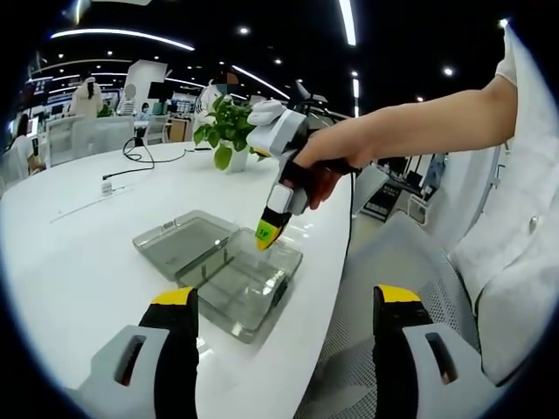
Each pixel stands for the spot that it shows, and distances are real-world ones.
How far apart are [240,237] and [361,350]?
0.27m

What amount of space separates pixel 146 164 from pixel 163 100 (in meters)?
3.48

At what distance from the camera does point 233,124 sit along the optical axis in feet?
2.08

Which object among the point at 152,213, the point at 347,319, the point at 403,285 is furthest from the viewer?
the point at 152,213

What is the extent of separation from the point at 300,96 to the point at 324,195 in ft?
7.18

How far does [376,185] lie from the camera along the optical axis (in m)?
1.09

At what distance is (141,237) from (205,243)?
11.6 centimetres

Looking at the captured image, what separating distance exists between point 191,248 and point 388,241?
34.7cm

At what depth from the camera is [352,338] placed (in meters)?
0.20

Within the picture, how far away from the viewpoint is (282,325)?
0.694 feet

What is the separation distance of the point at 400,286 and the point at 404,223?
13.2cm

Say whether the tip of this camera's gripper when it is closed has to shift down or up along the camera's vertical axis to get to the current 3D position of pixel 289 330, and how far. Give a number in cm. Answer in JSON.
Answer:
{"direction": "down", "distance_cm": 10.3}

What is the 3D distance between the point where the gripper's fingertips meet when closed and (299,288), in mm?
182

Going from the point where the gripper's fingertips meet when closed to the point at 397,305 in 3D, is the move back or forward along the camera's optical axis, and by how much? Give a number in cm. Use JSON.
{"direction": "back", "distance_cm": 4.0}

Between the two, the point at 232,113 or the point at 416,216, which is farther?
the point at 416,216

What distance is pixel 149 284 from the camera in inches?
7.73

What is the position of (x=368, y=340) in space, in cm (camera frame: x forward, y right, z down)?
(17.5, 10.9, 17.2)

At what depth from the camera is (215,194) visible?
51.7 centimetres

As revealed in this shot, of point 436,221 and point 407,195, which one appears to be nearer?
point 436,221

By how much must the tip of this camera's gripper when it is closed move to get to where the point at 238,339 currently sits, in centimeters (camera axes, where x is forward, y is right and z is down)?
(6.0, -5.8, 9.9)

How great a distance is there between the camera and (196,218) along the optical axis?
13.52 inches

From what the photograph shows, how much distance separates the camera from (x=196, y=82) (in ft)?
13.07

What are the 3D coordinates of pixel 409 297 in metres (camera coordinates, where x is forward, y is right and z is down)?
(0.080, 0.073, 0.052)

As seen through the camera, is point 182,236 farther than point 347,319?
Yes

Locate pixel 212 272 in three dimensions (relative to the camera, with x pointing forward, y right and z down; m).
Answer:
(0.260, -0.111, 0.100)

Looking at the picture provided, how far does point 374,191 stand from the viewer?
1.08m

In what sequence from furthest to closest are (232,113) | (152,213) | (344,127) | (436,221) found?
(436,221)
(232,113)
(152,213)
(344,127)
